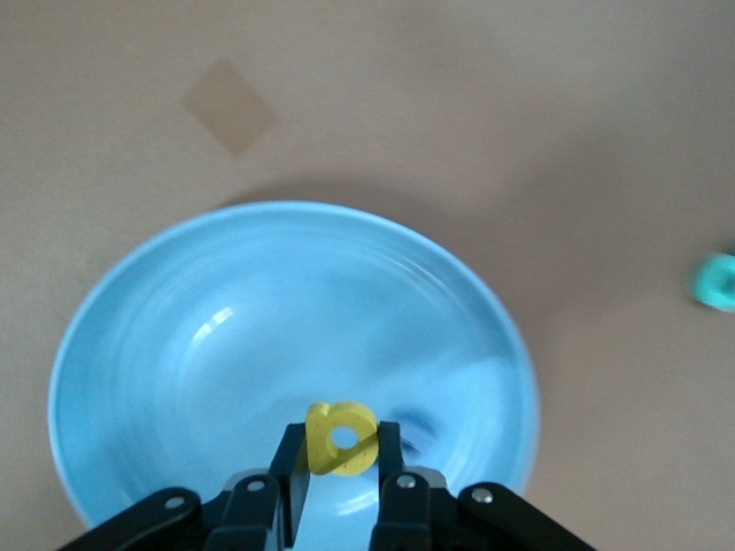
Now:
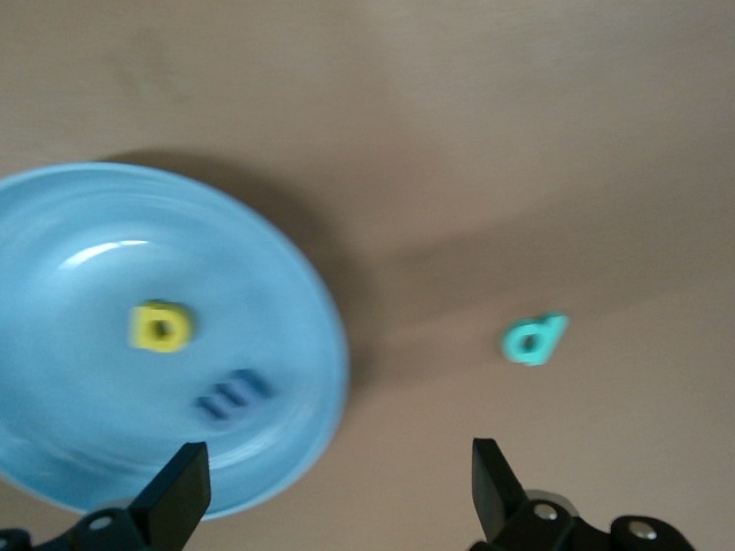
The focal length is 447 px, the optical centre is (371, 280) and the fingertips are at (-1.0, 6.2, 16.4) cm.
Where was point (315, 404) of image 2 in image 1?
[501, 416]
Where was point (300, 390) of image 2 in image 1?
[474, 409]
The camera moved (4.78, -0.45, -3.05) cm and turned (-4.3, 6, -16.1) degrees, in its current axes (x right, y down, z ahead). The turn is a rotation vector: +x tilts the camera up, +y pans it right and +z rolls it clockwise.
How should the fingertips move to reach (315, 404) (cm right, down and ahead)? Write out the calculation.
Match in image 1: (501, 416)
Lens distortion: small
Without the rotation = (501, 416) rotated by (4.3, -6, 16.1) degrees = (414, 401)
Parallax in x = 414 - 315 = 99 px
Pixels from centre = 414 - 371 = 43 px
Depth = (focal length * move right - pixels from centre * move ahead) / parallax = (447 * 4.78 - 43 * (-3.05)) / 99 = (2136.66 - (-131.15)) / 99 = 2267.81 / 99 = 22.9 cm
Right of the camera = (x - centre x) * depth / focal length = (315 - 371) * 22.9 / 447 = -2.9 cm
Down from the camera = (y - centre y) * depth / focal length = (404 - 280) * 22.9 / 447 = 6.4 cm
From the fingertips = (right, down, depth) - fingertips = (-2.9, 6.4, 22.9) - (-1.0, 6.2, 16.4) = (-1.9, 0.2, 6.5) cm
Would the fingertips close on that exact spot? no
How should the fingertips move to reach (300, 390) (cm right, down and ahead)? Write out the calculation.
Match in image 1: (474, 409)
Lens distortion: small
Without the rotation = (474, 409) rotated by (4.3, -6, 16.1) degrees = (391, 388)
Parallax in x = 391 - 300 = 91 px
Pixels from centre = 391 - 371 = 20 px
Depth = (focal length * move right - pixels from centre * move ahead) / parallax = (447 * 4.78 - 20 * (-3.05)) / 91 = (2136.66 - (-61)) / 91 = 2197.66 / 91 = 24.2 cm
Right of the camera = (x - centre x) * depth / focal length = (300 - 371) * 24.2 / 447 = -3.8 cm
Down from the camera = (y - centre y) * depth / focal length = (390 - 280) * 24.2 / 447 = 6.0 cm
From the fingertips = (right, down, depth) - fingertips = (-3.8, 6.0, 24.2) - (-1.0, 6.2, 16.4) = (-2.8, -0.2, 7.8) cm
Would the fingertips close on that exact spot? no
